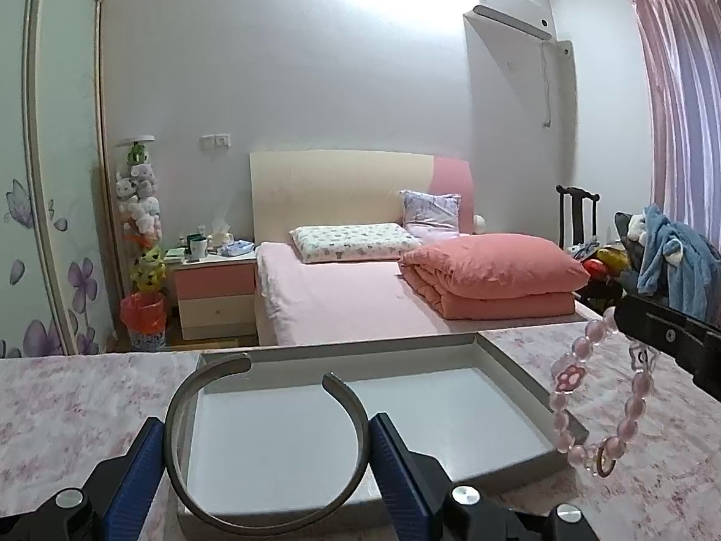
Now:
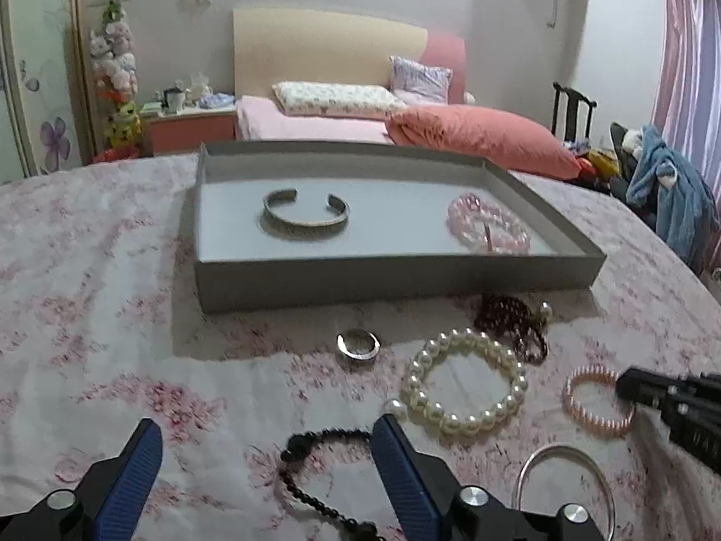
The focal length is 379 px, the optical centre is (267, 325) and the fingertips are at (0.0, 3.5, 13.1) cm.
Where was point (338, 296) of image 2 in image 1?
[305, 532]
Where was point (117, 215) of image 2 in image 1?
[124, 426]
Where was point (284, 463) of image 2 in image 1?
out of view
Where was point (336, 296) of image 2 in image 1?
[304, 532]
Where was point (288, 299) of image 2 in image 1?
[258, 538]
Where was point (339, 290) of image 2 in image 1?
[302, 530]
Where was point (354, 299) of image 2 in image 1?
[320, 532]
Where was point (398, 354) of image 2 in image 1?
out of view
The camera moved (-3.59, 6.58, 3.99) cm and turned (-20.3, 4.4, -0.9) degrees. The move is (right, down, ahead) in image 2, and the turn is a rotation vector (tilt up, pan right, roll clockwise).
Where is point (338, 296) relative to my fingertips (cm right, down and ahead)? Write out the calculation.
Same point in image 1: (305, 532)
Lens distortion: too large to triangulate
Estimated depth ≈ 20.6 cm
Right of the camera = (x − centre x) × depth / focal length = (338 − 267) × 20.6 / 379 = 3.9 cm
Down from the camera = (y − centre y) × depth / focal length = (296 − 325) × 20.6 / 379 = -1.6 cm
From the fingertips = (right, down, depth) − fingertips = (3.9, -1.6, 20.6) − (0.0, 3.5, 13.1) = (3.9, -5.1, 7.5) cm
Between the fingers? no
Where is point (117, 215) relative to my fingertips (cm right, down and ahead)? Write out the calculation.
Same point in image 1: (124, 426)
Lens distortion: too large to triangulate
Estimated depth ≈ 29.1 cm
Right of the camera ≈ -12.6 cm
Down from the camera ≈ -9.2 cm
From the fingertips = (right, down, depth) − fingertips = (-12.6, -9.2, 29.1) − (0.0, 3.5, 13.1) = (-12.6, -12.7, 16.0) cm
Between the fingers? no
